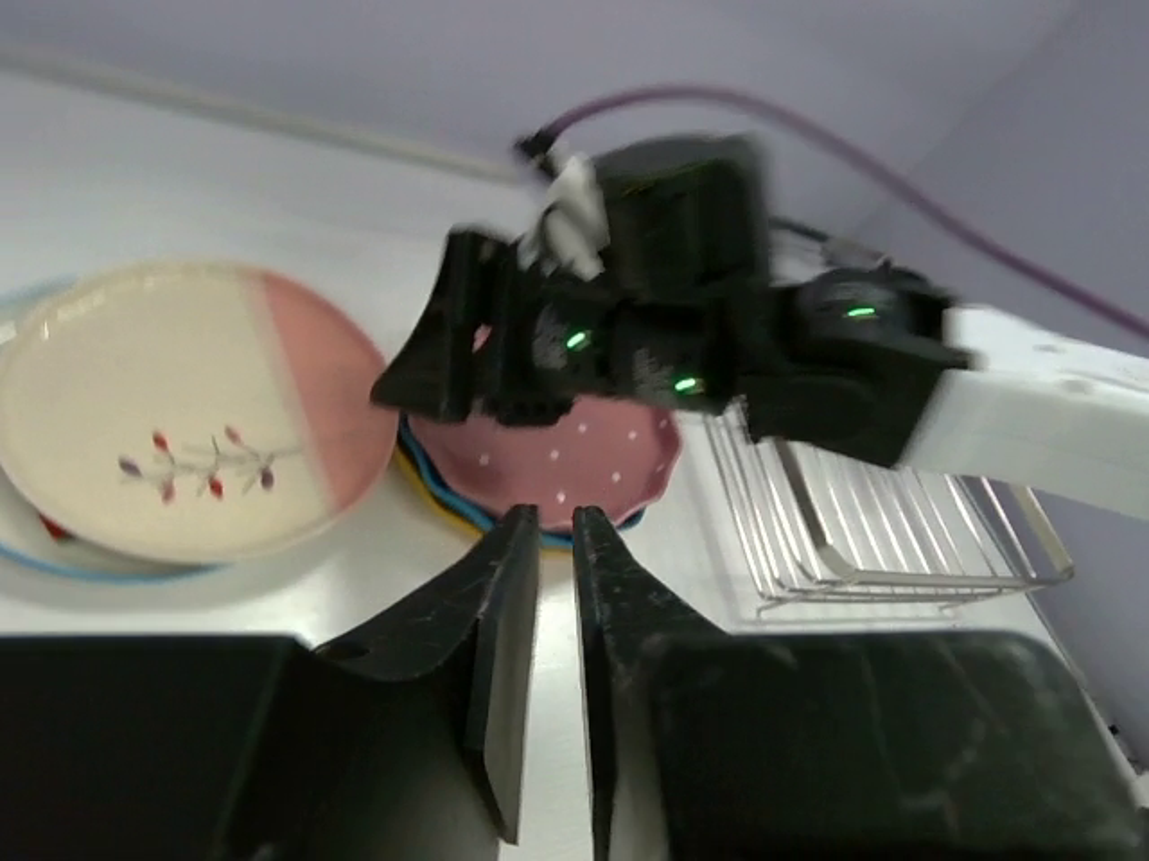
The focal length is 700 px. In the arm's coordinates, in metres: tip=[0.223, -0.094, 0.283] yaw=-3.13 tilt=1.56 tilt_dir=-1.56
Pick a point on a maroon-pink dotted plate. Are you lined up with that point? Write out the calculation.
Maroon-pink dotted plate: at (607, 456)
Where the gripper would land, going straight down: (316, 779)
Gap right in the picture ≈ 0.145 m
Gap up in the picture ≈ 0.217 m
Picture right, in the arm's axes = (cos(yaw), sin(yaw)) = (cos(-3.13), sin(-3.13)) = (-1.000, -0.012)
Picture up, in the arm's axes = (-sin(yaw), cos(yaw)) = (0.012, -1.000)
Move = gap right × picture right + gap up × picture up = 0.145 × (-1.000, -0.012) + 0.217 × (0.012, -1.000) = (-0.142, -0.219) m
Target = tip + move = (0.223, -0.094) + (-0.142, -0.219) = (0.081, -0.313) m
Distance to move = √((-0.142)² + (-0.219)²) = 0.261 m
Lined up (within 0.02 m)? 0.261 ≥ 0.02, so no
